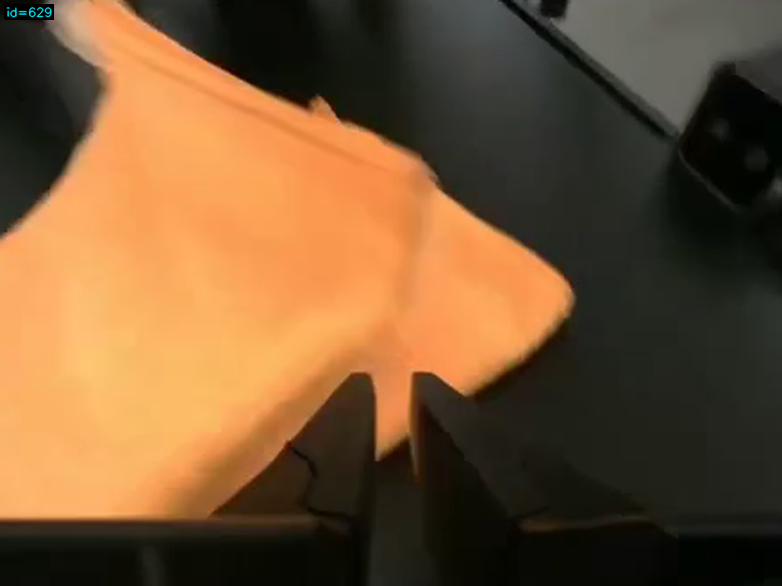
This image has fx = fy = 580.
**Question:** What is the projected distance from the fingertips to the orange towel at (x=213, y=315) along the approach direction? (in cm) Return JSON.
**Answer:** {"value_cm": 8.7}

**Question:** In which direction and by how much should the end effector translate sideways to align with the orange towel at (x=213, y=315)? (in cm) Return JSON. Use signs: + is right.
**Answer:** {"right_cm": -5.4}

